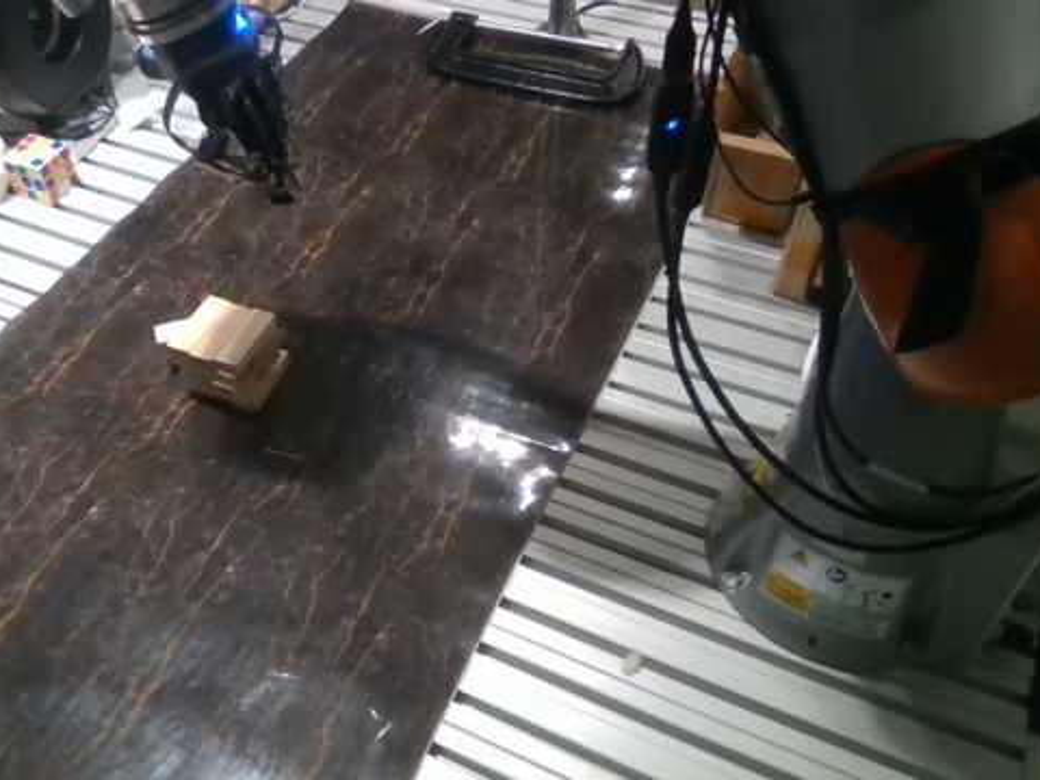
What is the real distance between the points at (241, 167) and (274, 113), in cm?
6.3
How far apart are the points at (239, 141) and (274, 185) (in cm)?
4.6
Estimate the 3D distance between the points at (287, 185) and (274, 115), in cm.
5.8
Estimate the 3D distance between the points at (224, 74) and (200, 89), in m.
0.022
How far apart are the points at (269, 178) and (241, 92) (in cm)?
7.4
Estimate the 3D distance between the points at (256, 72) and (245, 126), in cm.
4.3
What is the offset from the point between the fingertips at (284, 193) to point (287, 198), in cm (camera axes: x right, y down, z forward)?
0.3, 0.6, -1.1
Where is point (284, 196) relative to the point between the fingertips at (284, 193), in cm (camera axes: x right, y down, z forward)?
0.2, 0.5, -1.5
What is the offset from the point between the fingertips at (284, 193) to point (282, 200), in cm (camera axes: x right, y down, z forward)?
0.0, 0.8, -1.5
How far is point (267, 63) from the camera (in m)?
0.806
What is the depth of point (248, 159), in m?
0.770
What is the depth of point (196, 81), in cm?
72.4
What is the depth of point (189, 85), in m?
0.728
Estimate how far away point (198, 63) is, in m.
0.713
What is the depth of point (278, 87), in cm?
81.1
